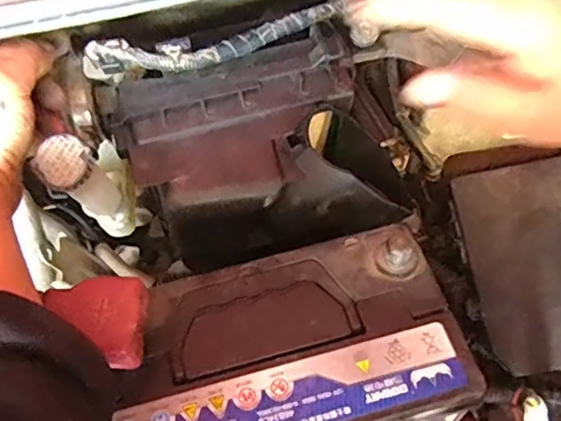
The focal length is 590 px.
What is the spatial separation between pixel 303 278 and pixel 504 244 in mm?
192

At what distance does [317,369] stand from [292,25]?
24.8 cm

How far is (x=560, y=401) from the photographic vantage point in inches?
18.80

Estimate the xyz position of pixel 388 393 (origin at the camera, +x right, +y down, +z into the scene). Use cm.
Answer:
(6.1, 10.4, 33.4)

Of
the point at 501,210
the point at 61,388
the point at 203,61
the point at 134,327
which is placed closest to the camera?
the point at 61,388

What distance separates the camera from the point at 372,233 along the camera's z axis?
0.39 meters

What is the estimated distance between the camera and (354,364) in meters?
0.34

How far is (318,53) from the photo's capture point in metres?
0.42

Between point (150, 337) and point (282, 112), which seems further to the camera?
point (282, 112)

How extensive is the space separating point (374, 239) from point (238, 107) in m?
0.13

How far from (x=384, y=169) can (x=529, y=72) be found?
0.21 meters

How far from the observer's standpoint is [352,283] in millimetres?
374

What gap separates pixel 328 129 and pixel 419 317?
0.19 metres

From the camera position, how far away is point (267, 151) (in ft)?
1.34

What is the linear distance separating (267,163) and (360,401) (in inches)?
6.61

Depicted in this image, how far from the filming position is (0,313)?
245 millimetres

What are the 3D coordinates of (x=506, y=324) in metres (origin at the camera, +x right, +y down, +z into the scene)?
(0.177, 0.089, 0.462)

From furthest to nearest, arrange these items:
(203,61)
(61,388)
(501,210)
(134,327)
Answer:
1. (501,210)
2. (203,61)
3. (134,327)
4. (61,388)

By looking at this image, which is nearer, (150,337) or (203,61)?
(150,337)

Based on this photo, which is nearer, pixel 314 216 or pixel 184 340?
pixel 184 340

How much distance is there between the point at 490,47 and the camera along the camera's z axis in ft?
0.93

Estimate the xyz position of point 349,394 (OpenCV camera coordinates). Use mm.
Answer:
(39, 105, 334)

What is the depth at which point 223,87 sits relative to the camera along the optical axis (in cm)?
41.5
